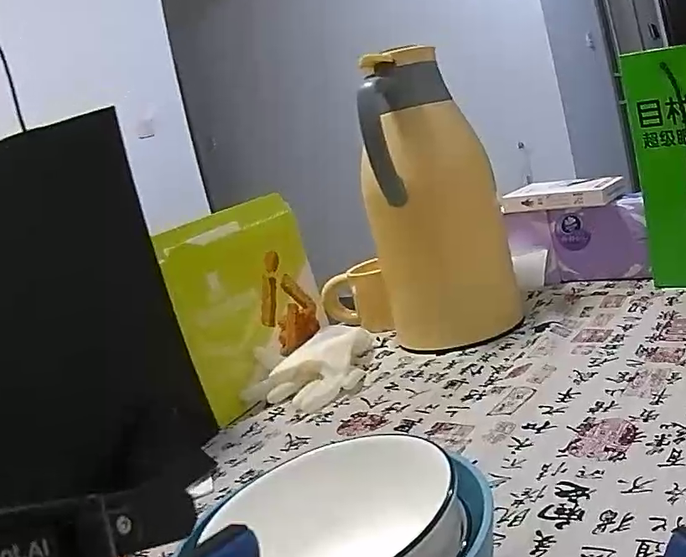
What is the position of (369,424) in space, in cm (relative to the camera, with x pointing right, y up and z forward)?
(2.2, -12.5, 53.1)

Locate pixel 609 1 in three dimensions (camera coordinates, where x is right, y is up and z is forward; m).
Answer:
(1.685, 1.970, 3.694)

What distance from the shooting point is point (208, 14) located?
4159 millimetres

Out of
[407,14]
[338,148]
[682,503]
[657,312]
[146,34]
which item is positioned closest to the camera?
[682,503]

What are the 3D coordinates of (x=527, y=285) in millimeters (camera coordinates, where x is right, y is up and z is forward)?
(223, -6, 741)

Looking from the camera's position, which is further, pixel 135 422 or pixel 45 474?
pixel 135 422

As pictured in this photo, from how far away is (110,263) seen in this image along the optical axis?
0.535m

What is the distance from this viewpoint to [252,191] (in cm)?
433.5

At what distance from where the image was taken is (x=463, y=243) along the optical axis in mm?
625

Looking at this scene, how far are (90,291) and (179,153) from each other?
8.462ft

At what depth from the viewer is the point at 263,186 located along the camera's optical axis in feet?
13.917

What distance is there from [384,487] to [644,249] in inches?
23.00

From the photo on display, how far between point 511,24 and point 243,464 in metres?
2.858

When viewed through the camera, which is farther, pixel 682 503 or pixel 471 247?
pixel 471 247

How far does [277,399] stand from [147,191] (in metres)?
2.398

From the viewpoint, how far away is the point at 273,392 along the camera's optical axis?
0.633 meters

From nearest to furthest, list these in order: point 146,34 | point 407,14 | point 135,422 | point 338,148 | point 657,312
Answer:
point 135,422, point 657,312, point 146,34, point 407,14, point 338,148

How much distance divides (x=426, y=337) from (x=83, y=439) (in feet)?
1.187

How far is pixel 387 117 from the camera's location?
2.046ft

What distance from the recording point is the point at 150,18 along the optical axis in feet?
9.281

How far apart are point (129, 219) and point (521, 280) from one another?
461 millimetres

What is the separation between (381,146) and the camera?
584 mm

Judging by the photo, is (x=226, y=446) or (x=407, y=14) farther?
(x=407, y=14)
